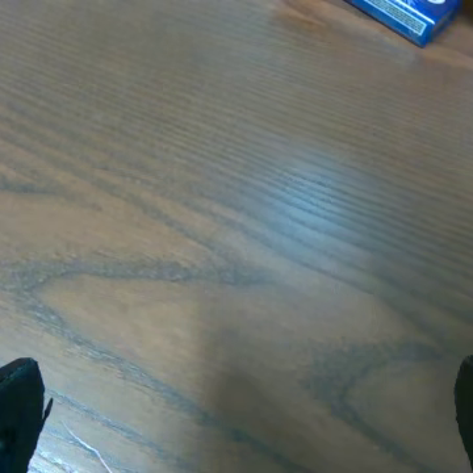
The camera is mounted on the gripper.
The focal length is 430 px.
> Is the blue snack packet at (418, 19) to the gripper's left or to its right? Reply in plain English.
Relative to the end effector, the blue snack packet at (418, 19) falls on the right.
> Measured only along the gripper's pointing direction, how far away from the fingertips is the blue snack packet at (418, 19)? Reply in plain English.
Depth-wise, along the approach, the blue snack packet at (418, 19) lies in front of the fingers by 8.5 in.
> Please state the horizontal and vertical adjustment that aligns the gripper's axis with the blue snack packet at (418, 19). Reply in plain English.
To center the blue snack packet at (418, 19) on the tool axis, the gripper moves 4.1 in to the right and 3.3 in up.
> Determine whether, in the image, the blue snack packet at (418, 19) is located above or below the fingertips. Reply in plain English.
In the image, the blue snack packet at (418, 19) is above the fingertips.
